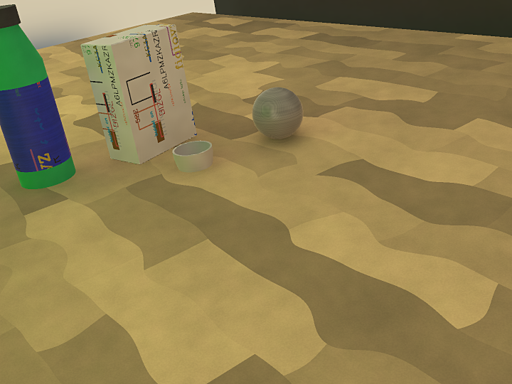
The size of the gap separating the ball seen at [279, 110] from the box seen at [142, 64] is 6.1 cm.
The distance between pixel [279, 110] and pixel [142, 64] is 11.6 cm.
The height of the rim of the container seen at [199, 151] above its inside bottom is 1.2 cm.
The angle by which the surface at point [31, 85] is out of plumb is 1°.
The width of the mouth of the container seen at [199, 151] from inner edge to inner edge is 2.9 cm.
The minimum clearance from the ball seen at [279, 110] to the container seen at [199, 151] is 4.2 cm.
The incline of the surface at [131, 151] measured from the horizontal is 90°.
